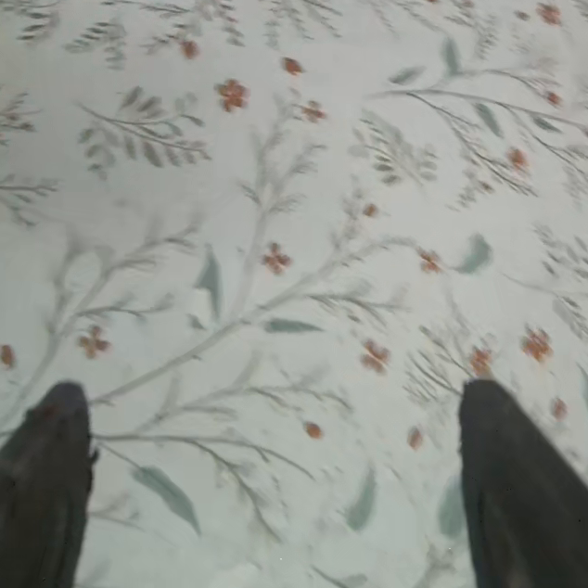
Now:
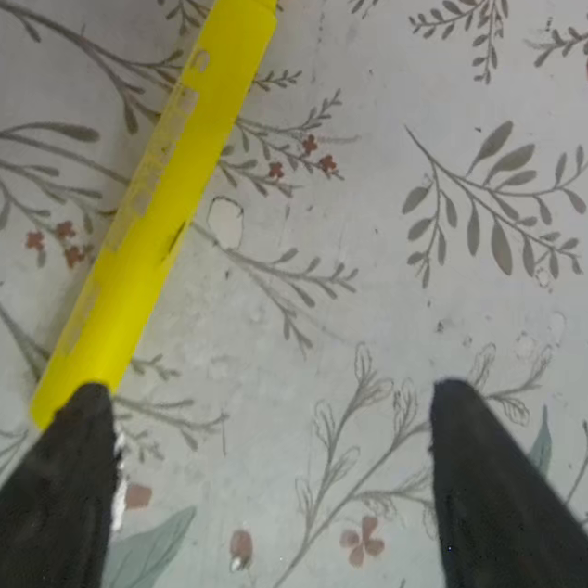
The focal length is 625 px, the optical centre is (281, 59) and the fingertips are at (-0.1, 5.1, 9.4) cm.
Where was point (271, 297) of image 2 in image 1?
[3, 202]
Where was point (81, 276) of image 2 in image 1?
out of view
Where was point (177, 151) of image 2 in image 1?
out of view
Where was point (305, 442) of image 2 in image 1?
[40, 284]
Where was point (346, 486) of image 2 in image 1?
[73, 308]
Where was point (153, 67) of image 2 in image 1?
out of view
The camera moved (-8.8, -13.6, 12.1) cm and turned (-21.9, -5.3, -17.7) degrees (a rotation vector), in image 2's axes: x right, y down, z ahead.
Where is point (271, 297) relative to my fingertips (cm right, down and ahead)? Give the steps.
In image 1: (3, 202)
Lens distortion: small
With the camera's turn undone = (3, 202) rotated by (21.9, 5.3, 17.7) degrees = (74, -118)
Parallax in y = -118 − 297 = -415 px
Pixels from centre = -118 − 59 = -177 px
Depth = (focal length × move down − pixels from centre × move ahead) ÷ parallax = (625 × (-13.6) − (-177) × 12.1) ÷ (-415) = (-8500 − (-2141.7)) ÷ (-415) = -6358.3 ÷ (-415) = 15.3 cm
Right of the camera ≈ -0.2 cm
Down from the camera ≈ 5.5 cm
Offset = (right, down, depth) − fingertips = (-0.2, 5.5, 15.3) − (-0.1, 5.1, 9.4) = (-0.1, 0.4, 5.9) cm
If I closed now, would that point be between the fingertips? no
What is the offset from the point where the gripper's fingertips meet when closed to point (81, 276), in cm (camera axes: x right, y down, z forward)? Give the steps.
In image 1: out of view, so can't triangulate
Depth by eye ≈ 14.0 cm
Right of the camera ≈ -4.5 cm
Down from the camera ≈ 4.6 cm
Offset = (right, down, depth) − fingertips = (-4.5, 4.6, 14.0) − (-0.1, 5.1, 9.4) = (-4.4, -0.5, 4.6) cm
If I closed now, would that point be between the fingertips? no
